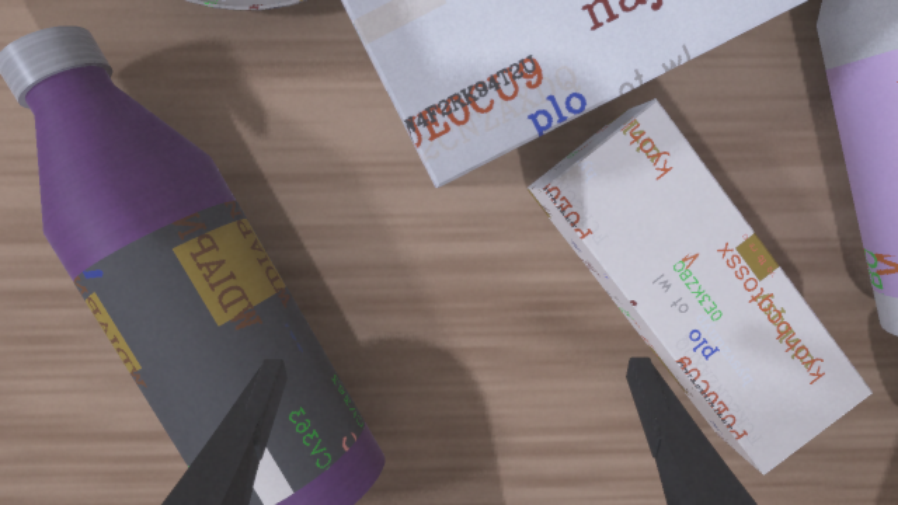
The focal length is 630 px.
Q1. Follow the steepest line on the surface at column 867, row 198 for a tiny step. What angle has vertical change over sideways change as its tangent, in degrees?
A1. 88

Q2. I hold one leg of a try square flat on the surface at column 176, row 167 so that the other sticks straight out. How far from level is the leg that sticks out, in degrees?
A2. 36

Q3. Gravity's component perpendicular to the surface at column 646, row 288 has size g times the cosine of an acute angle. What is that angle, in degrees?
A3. 0

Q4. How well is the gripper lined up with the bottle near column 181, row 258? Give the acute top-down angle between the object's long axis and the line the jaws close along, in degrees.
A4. 62

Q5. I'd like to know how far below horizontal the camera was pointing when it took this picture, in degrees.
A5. 84

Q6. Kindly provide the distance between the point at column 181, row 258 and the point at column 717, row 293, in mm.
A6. 172

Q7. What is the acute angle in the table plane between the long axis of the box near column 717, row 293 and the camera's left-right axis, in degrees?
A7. 51

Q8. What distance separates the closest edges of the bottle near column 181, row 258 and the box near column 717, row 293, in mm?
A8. 93

